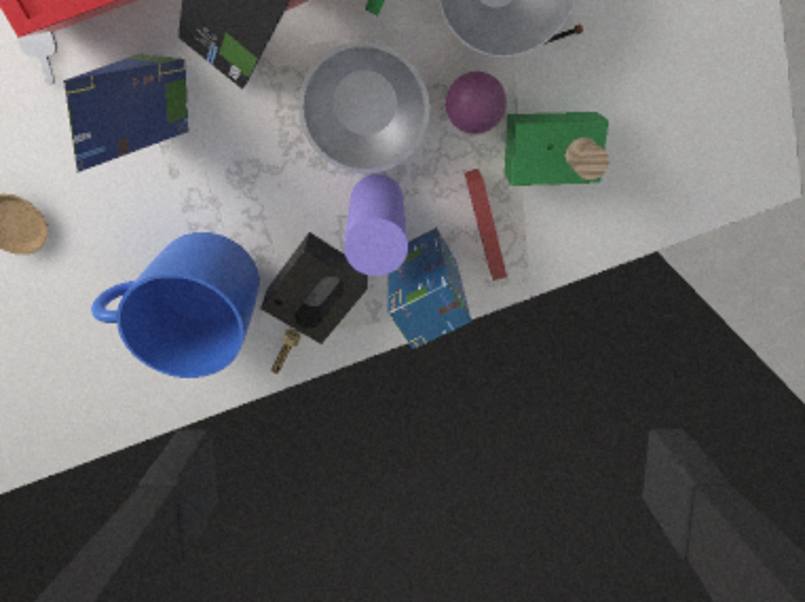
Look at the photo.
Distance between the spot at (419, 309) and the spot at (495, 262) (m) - 0.096 m
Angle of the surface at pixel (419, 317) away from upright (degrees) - 90 deg
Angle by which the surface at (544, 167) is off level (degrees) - 0 deg
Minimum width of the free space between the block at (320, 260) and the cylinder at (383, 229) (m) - 0.034 m
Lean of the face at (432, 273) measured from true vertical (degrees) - 0 deg
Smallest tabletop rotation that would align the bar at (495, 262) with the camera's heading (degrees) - 14 deg
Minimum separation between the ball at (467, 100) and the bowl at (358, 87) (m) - 0.012 m
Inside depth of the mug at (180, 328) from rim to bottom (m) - 0.070 m
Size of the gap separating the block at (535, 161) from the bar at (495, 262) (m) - 0.018 m
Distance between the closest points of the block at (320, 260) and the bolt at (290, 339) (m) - 0.021 m
